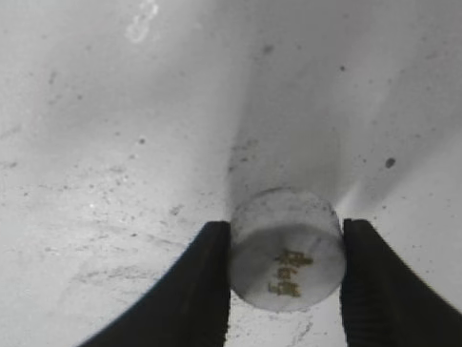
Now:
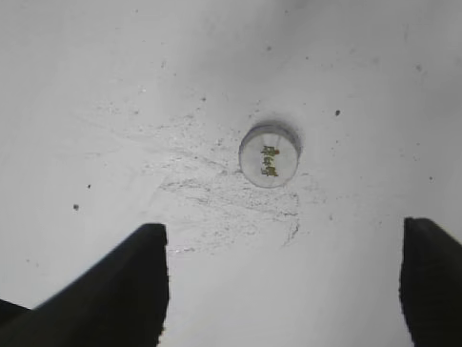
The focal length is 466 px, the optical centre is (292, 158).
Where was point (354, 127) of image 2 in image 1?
[419, 186]
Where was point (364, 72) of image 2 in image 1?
[449, 95]
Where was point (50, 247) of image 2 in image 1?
out of view
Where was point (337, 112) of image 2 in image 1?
[390, 162]
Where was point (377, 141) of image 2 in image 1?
[455, 208]
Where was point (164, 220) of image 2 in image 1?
[87, 324]
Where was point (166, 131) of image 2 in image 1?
[74, 194]
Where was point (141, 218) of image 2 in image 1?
[49, 321]
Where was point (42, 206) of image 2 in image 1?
out of view
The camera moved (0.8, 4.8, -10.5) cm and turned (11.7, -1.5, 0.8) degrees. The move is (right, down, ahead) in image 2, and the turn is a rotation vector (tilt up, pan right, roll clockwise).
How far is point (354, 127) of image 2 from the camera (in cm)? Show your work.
Same point in image 1: (419, 186)
Lens distortion: small
Without the rotation = (419, 186) rotated by (-11.7, 1.5, -0.8) degrees = (438, 283)
Parallax in y = 283 - 127 = 156 px
Pixels from centre = 283 - 158 = 125 px
Depth = (focal length × move down - pixels from centre × move ahead) / parallax = (466 × 4.8 - 125 × (-10.5)) / 156 = (2236.8 - (-1312.5)) / 156 = 3549.3 / 156 = 22.8 cm
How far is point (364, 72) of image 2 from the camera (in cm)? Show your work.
Same point in image 1: (449, 95)
Lens distortion: small
Without the rotation = (449, 95) rotated by (-11.7, 1.5, -0.8) degrees = (461, 188)
Parallax in y = 188 - 72 = 116 px
Pixels from centre = 188 - 158 = 30 px
Depth = (focal length × move down - pixels from centre × move ahead) / parallax = (466 × 4.8 - 30 × (-10.5)) / 116 = (2236.8 - (-315)) / 116 = 2551.8 / 116 = 22.0 cm
